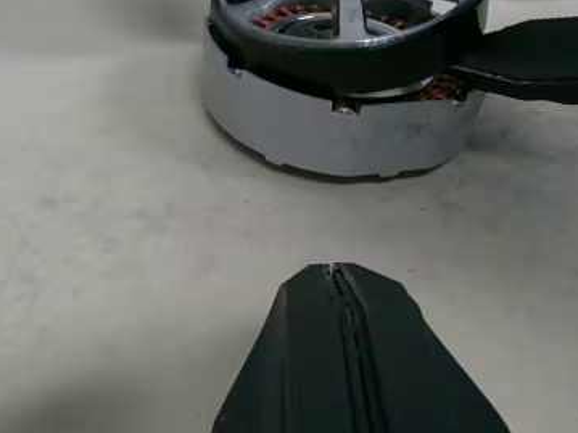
- Along the viewing direction, how far away is the spot at pixel column 313, row 235 (millimeters)?
- About 175 millimeters
- Say the depth of the spot at pixel column 108, row 416. In millimeters, please.
- About 127 millimeters
- Farther one, the spot at pixel column 382, row 282 or the spot at pixel column 363, row 200?
- The spot at pixel column 363, row 200
- Report the point-to-point distance between the spot at pixel column 382, row 282 and the spot at pixel column 429, row 208. In millimeters, please.
- About 105 millimeters
- What's the z-distance of the spot at pixel column 36, row 282 from the camera (millimeters)?
- About 151 millimeters
